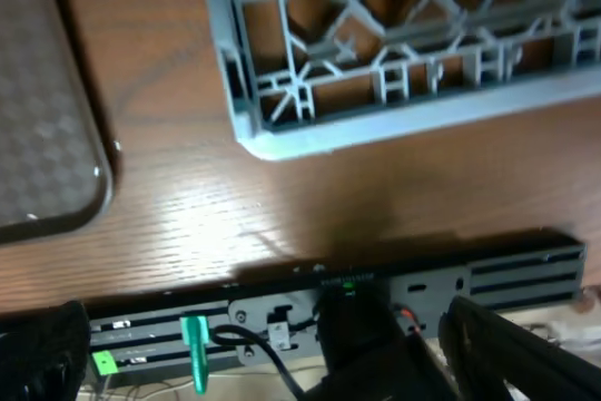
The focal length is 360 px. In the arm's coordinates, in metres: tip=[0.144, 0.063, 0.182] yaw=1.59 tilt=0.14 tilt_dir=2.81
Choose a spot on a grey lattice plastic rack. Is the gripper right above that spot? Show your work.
Grey lattice plastic rack: at (466, 60)
Going straight down, the gripper lands at: (249, 168)
Offset right in the image ~ 0.156 m
Offset up in the image ~ 0.080 m
Image right, in the arm's axes = (cos(yaw), sin(yaw)) = (cos(1.59), sin(1.59)) = (-0.019, 1.000)
Image up, in the arm's axes = (-sin(yaw), cos(yaw)) = (-1.000, -0.019)
Move = offset right * image right + offset up * image up = 0.156 * (-0.019, 1.000) + 0.080 * (-1.000, -0.019) = (-0.083, 0.154) m
Target = tip + move = (0.144, 0.063) + (-0.083, 0.154) = (0.061, 0.217) m
Distance to move = sqrt((-0.083)**2 + 0.154**2) = 0.175 m
Lined up (within 0.02 m)? 0.175 >= 0.02, so no
